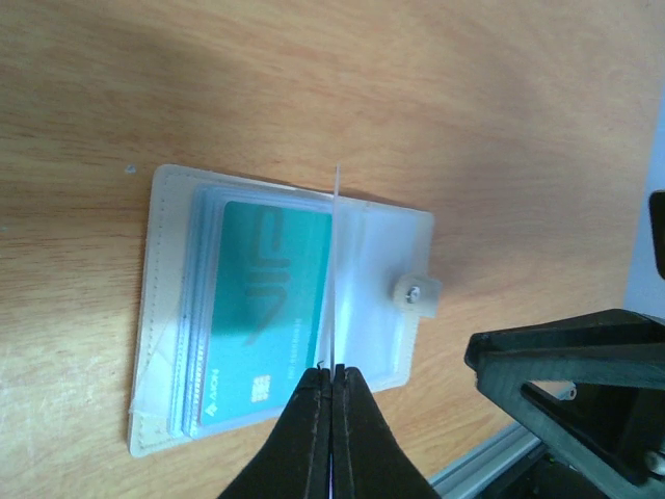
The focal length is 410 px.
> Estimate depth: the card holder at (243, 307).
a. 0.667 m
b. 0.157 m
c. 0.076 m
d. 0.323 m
b
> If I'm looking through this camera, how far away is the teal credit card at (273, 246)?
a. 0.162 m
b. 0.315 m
a
